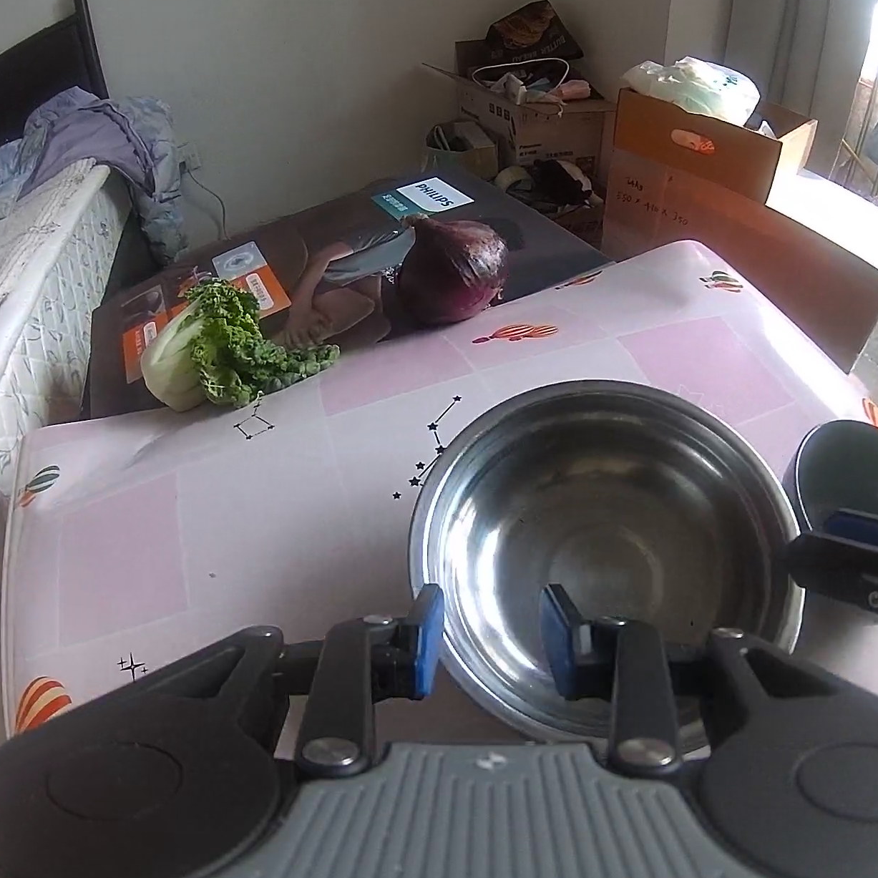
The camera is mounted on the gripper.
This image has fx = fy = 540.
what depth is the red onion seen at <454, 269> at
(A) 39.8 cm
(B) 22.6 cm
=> A
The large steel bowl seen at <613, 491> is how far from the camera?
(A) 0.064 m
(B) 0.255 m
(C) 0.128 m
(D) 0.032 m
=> B
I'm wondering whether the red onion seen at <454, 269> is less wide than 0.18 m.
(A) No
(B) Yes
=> B
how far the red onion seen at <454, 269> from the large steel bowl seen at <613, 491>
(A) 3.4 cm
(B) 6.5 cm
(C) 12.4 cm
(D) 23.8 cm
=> D
